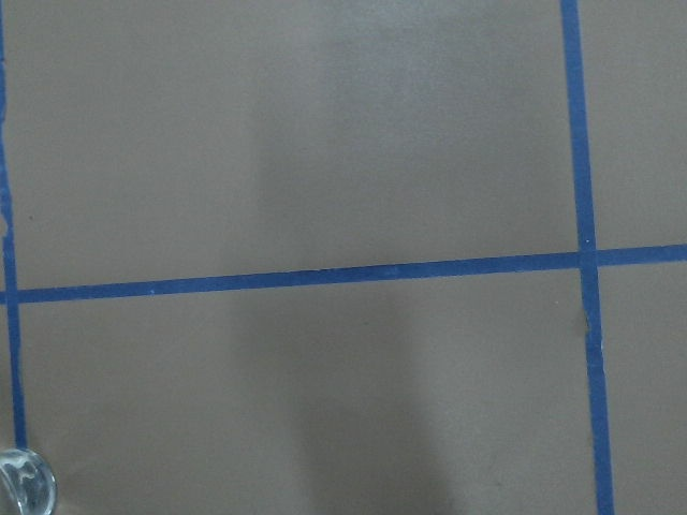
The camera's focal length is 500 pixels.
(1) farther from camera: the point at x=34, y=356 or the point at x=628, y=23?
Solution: The point at x=34, y=356
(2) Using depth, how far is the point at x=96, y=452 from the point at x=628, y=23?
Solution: 0.456 metres
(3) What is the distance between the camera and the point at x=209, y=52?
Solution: 0.340 metres
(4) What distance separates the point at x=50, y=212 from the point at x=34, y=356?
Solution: 0.107 metres
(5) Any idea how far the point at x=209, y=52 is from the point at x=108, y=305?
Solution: 0.192 metres
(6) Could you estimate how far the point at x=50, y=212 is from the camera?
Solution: 0.361 metres
